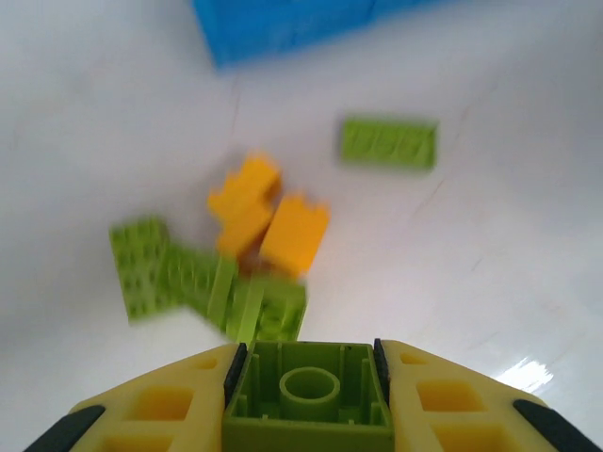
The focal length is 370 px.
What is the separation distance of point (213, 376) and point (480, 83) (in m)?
0.28

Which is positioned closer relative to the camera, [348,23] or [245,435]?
[245,435]

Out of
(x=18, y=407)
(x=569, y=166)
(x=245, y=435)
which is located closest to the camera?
(x=245, y=435)

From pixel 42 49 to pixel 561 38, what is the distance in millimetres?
391

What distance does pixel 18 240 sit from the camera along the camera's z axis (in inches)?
9.97

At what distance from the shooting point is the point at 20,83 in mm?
272

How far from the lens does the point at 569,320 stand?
0.795 feet

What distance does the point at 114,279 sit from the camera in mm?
249

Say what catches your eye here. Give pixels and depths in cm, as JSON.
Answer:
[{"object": "lime green lego", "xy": [310, 390], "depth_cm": 8.3}]

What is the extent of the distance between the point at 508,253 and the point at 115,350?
0.886 feet

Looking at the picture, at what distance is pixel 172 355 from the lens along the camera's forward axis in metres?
0.24

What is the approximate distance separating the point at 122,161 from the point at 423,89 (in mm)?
224

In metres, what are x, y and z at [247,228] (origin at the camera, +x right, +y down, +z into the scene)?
(-0.033, 0.002, 0.223)

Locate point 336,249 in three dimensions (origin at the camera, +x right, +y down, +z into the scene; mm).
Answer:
(23, 16, 251)

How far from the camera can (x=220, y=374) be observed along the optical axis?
7.4cm

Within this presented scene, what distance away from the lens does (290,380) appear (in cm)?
8.1

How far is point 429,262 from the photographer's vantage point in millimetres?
249

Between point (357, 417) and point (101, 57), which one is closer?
point (357, 417)
